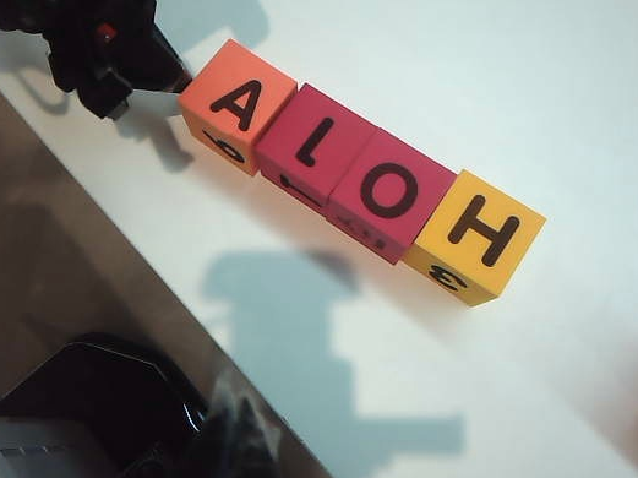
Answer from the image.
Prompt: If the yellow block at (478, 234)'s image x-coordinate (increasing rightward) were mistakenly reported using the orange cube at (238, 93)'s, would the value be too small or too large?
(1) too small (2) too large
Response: (1)

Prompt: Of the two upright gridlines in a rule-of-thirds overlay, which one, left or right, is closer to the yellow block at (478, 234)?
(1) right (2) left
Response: (1)

